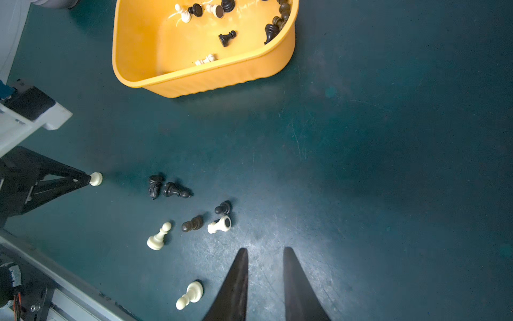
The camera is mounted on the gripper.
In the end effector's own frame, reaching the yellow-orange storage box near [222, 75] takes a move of 0.047 meters left, 0.074 meters up and 0.168 meters forward.
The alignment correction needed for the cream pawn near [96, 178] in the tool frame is 0.283 meters left and 0.081 meters down.
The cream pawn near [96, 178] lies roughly 0.354 meters from the fingertips.
